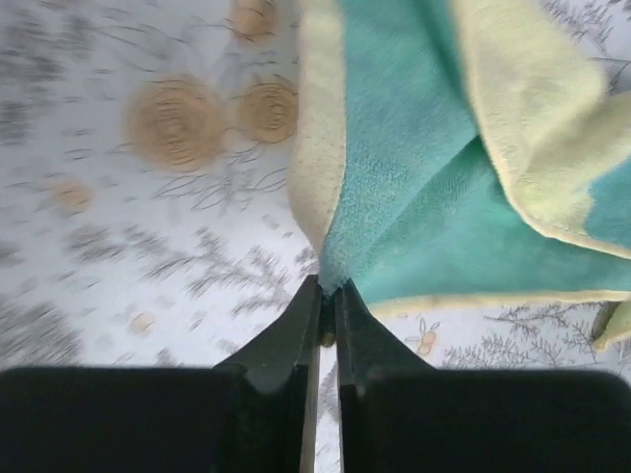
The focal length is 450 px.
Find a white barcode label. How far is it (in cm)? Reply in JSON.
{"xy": [630, 345], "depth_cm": 35.0}
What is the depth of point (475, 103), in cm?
20.0
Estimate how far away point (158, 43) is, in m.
0.174
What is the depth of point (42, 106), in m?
0.168
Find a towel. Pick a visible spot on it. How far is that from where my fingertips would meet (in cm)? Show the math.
Where the fingertips would meet: at (328, 286), depth ≈ 14.9 cm
Towel: at (498, 186), depth ≈ 23.2 cm
Ahead = object depth − fingertip depth = 23.2 − 14.9 = 8.3 cm
Right of the fingertips ≈ 8.7 cm
Down from the fingertips ≈ -4.1 cm
Distance = √(ahead² + right² + down²) = √(8.3² + 8.7² + (-4.1)²) = 12.7 cm
